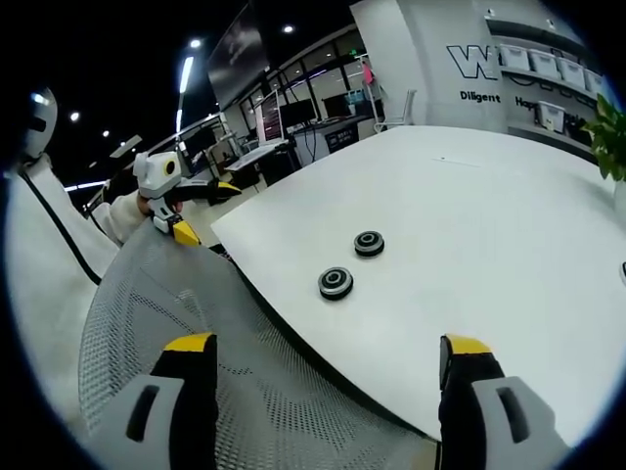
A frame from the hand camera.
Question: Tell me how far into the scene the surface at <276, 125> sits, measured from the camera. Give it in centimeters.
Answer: 80.0 cm.

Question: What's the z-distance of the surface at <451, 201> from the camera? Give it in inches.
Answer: 13.1 in.

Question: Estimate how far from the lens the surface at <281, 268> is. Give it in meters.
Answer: 0.328 m.

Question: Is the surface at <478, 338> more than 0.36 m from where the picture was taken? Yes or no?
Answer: No.

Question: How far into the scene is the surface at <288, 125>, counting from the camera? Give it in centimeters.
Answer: 249.9 cm.

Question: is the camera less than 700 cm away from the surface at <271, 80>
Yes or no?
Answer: Yes.

